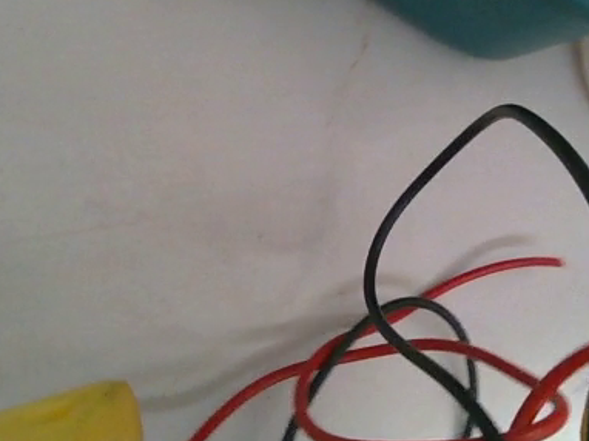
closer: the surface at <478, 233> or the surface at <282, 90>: surface at <282, 90>
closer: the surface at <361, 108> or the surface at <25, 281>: surface at <25, 281>
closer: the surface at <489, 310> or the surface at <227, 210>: surface at <227, 210>
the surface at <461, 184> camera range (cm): 20
